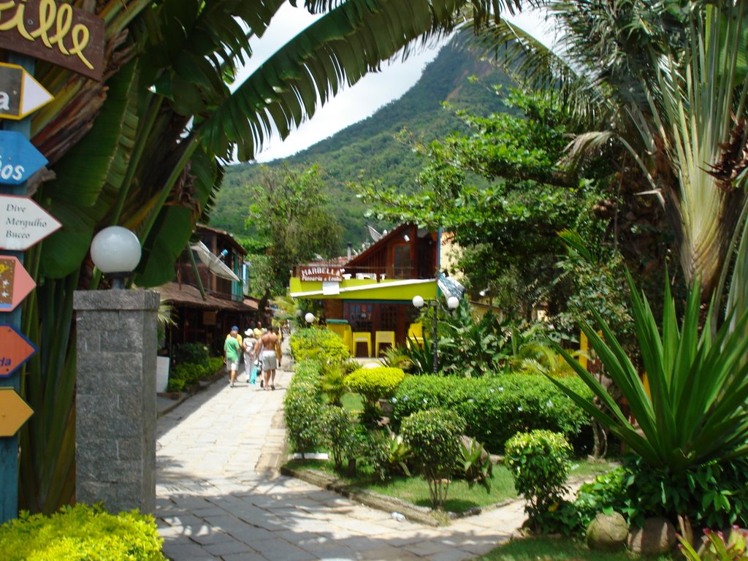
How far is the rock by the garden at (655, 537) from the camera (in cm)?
538.3
